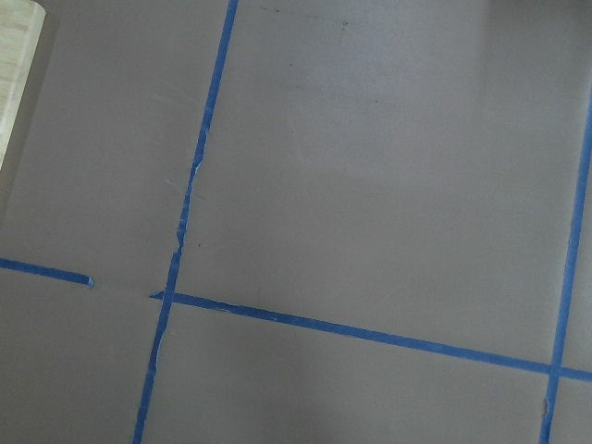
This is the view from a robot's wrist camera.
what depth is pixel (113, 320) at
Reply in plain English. Pixel (113, 320) lies at roughly 44 centimeters from the camera.
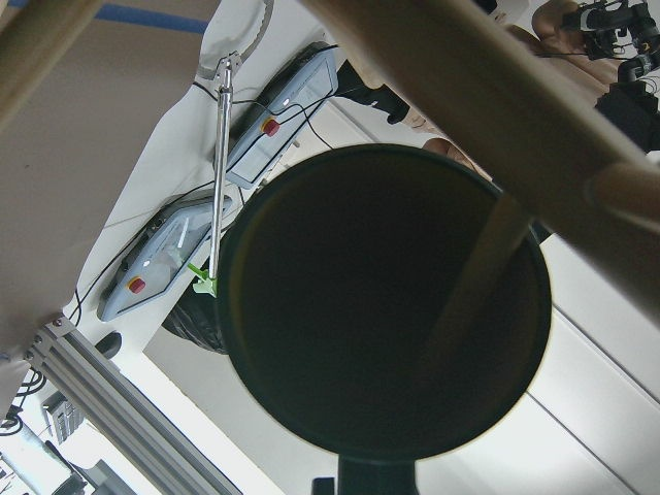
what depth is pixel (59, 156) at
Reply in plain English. Pixel (59, 156) lies at roughly 35 centimeters from the camera.
